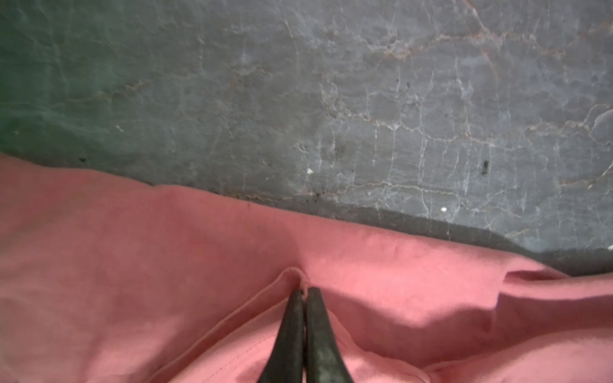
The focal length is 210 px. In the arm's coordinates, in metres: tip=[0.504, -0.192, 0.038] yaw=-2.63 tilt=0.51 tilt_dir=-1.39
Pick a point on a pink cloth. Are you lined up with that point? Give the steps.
Pink cloth: pixel (147, 278)
Spot straight below the gripper: (297, 286)
Error right in the picture ≈ -0.068 m
Error up in the picture ≈ 0.011 m
Picture right, in the arm's axes = (cos(yaw), sin(yaw)) = (cos(-2.63), sin(-2.63)) = (-0.872, -0.490)
Picture up, in the arm's axes = (-sin(yaw), cos(yaw)) = (0.490, -0.872)
Move = error right × picture right + error up × picture up = -0.068 × (-0.872, -0.490) + 0.011 × (0.490, -0.872) = (0.065, 0.024) m
Target = tip + move = (0.504, -0.192) + (0.065, 0.024) = (0.569, -0.168) m
Length of the move = √(0.065² + 0.024²) = 0.069 m
Lined up (within 0.02 m)? 0.069 ≥ 0.02, so no
